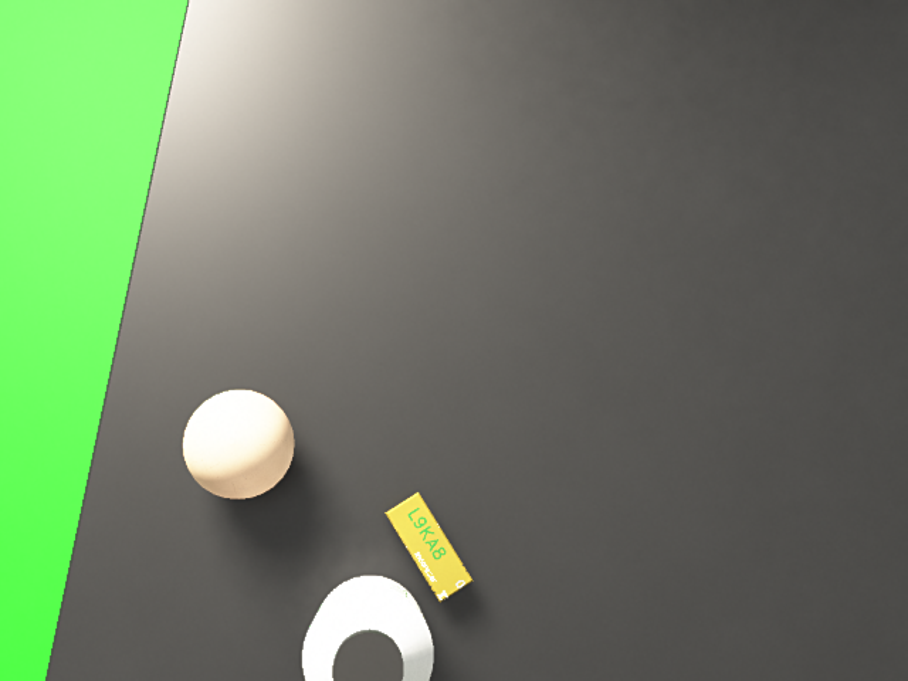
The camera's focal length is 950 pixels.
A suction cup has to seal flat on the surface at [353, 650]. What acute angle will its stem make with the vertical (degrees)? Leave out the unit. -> 0
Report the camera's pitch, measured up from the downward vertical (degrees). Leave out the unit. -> 11
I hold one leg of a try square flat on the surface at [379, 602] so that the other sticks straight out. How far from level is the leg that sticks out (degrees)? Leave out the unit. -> 35
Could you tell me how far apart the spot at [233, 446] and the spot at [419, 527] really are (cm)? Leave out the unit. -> 11
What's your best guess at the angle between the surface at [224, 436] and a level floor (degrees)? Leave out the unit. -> 9
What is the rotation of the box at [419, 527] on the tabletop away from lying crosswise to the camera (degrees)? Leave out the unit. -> 58
